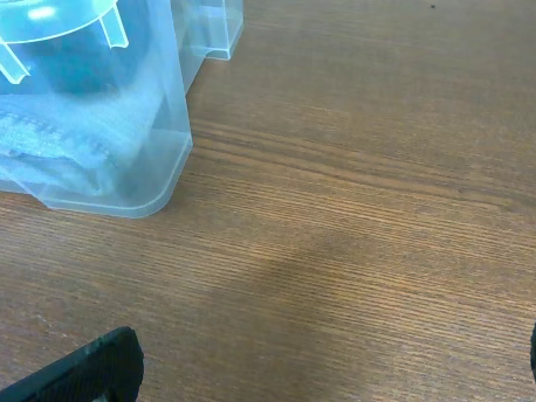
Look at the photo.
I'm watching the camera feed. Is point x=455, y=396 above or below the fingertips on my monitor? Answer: Below.
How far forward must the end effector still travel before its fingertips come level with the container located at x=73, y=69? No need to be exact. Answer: 9 centimetres.
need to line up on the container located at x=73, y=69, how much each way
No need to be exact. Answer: 10 centimetres to the left, 6 centimetres up.
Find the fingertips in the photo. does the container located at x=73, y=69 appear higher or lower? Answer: Higher.
